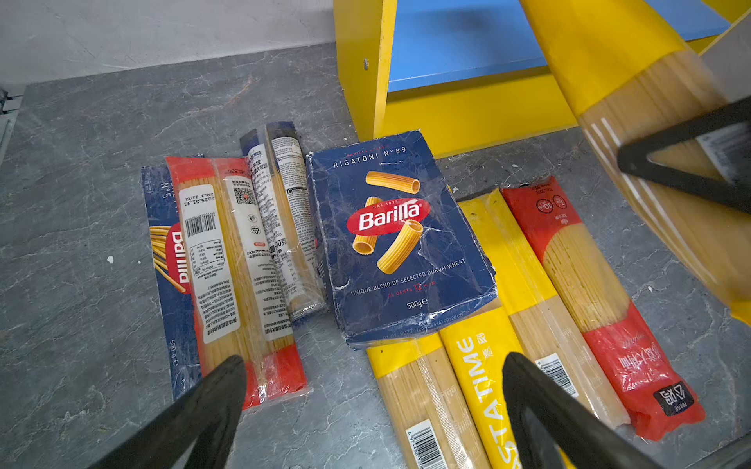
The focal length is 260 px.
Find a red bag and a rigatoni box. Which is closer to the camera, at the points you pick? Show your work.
Red bag: pixel (601, 292), depth ≈ 31.1 cm
Rigatoni box: pixel (397, 240), depth ≈ 26.0 cm
Compare the depths: 26.0 < 31.1
Closer: rigatoni box
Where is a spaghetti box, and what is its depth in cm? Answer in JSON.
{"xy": [160, 210], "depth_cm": 30.6}
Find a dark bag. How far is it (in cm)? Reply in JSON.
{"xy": [288, 210], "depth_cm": 31.9}
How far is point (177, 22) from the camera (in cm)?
43.8
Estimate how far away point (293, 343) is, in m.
0.266
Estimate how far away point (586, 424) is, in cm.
6.3
